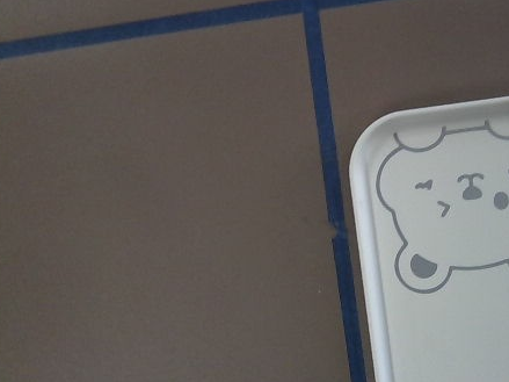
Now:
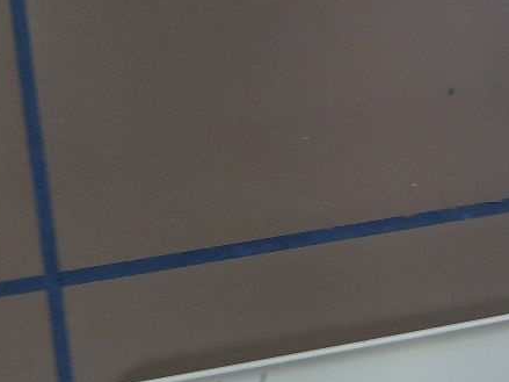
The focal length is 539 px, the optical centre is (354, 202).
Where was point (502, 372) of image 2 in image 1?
out of view
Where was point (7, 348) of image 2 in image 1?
[263, 77]
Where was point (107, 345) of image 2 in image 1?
[366, 76]
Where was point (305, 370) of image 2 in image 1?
out of view
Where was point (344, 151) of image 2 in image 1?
out of view
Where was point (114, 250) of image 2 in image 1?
out of view
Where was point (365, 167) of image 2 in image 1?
out of view
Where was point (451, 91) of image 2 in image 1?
out of view
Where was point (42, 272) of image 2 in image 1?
out of view
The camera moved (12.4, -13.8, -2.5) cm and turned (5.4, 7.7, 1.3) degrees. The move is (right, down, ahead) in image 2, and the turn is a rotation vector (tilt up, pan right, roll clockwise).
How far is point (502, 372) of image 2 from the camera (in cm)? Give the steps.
In image 1: out of view, so can't triangulate
Depth by eye ~ 37.8 cm
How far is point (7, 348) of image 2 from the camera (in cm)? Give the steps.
In image 1: (263, 77)
Lens distortion: small
Corrected for the turn = (263, 77) rotated by (-5.4, -7.7, -1.3) degrees = (186, 129)
Parallax in y = 129 - 348 = -219 px
Pixels from centre = 129 - 202 = -73 px
Depth = (focal length * move down - pixels from centre * move ahead) / parallax = (539 * (-13.8) - (-73) * (-2.5)) / (-219) = (-7438.2 - 182.5) / (-219) = -7620.7 / (-219) = 34.8 cm
